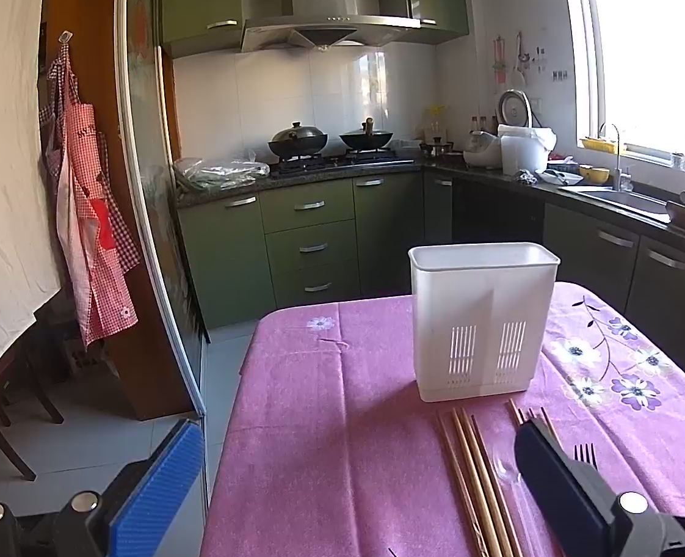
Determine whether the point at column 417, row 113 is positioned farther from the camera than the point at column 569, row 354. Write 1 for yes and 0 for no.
1

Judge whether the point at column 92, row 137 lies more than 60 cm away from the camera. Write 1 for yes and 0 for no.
1

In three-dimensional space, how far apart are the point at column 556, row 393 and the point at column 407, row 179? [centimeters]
169.5 cm.

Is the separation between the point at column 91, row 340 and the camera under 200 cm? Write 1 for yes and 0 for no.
1

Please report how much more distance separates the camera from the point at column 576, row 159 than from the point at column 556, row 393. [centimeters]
113.9 cm.

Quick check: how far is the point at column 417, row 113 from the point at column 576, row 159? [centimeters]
120.5 cm.

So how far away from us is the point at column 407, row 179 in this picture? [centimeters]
192.7 cm.

